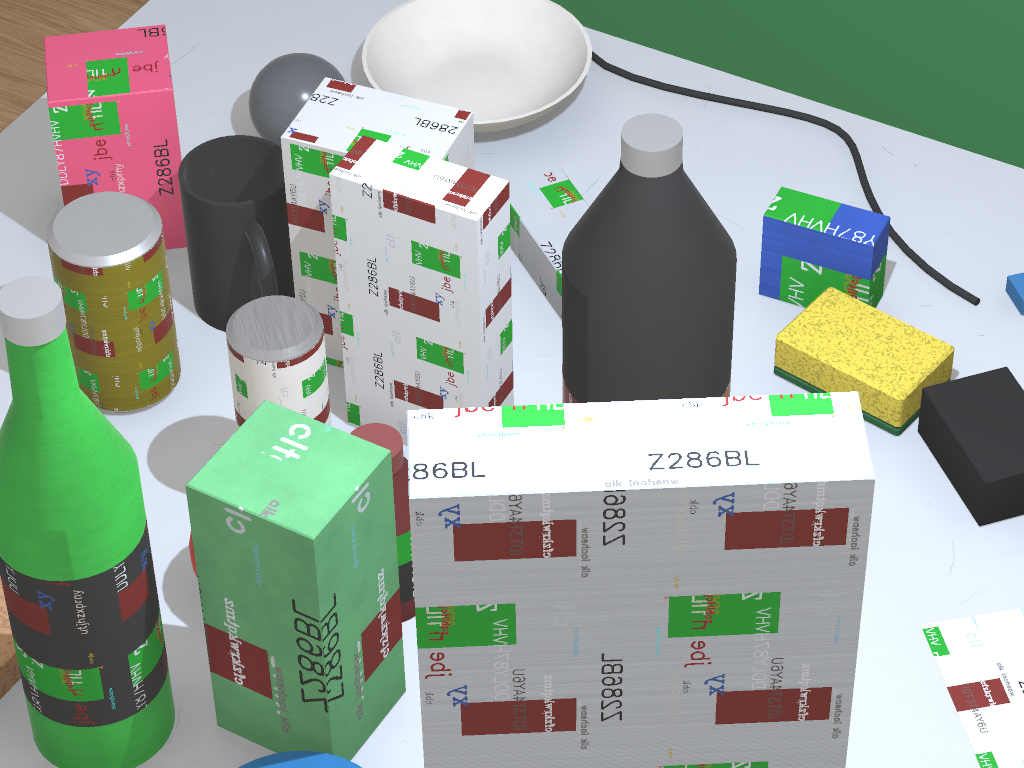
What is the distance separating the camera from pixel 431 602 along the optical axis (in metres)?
1.276

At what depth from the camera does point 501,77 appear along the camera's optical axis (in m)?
1.907

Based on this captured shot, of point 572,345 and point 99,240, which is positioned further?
point 99,240

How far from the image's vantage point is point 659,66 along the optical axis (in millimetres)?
1920

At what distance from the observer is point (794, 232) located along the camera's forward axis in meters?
1.701

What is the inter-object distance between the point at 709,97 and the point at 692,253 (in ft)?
1.706

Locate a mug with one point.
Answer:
[235, 225]

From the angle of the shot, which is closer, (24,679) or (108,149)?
(24,679)

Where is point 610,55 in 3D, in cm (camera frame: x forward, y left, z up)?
(193.0, -6.7, 22.5)

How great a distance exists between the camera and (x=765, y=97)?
1.893m

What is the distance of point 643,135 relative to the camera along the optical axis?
1364 mm

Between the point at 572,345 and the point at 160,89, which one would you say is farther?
the point at 160,89

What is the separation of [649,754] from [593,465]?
0.185 meters

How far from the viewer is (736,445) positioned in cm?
125.0

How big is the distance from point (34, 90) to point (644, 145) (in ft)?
5.755

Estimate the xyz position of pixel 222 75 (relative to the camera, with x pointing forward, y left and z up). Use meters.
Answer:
(1.920, 0.197, 0.210)

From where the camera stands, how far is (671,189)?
4.506ft

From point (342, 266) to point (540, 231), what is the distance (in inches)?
7.72
